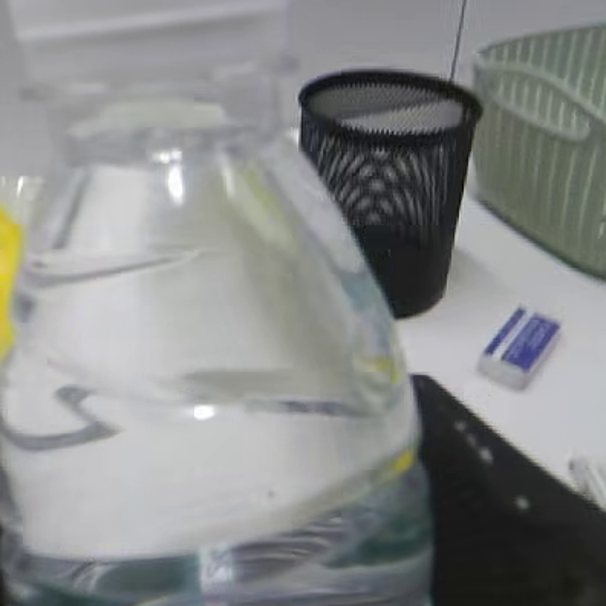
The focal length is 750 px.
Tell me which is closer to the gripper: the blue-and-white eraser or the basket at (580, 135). the blue-and-white eraser
